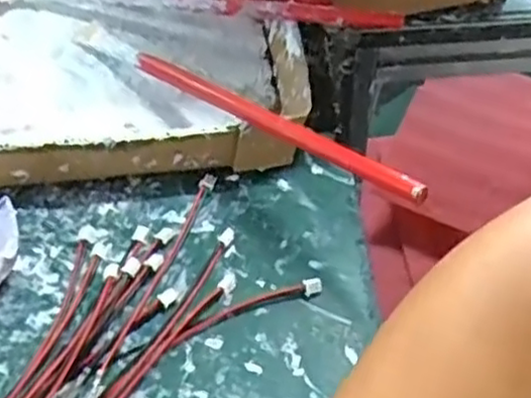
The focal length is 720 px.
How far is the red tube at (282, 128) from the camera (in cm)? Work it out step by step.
Edges: (136, 58), (426, 196)
Actual size ≈ 16.2 cm
Size in the image = √((426 − 136)² + (196 − 58)²) = 321 px
Depth = focal length × actual size / size in the image = 720 × 16.2 / 321 = 36.3 cm
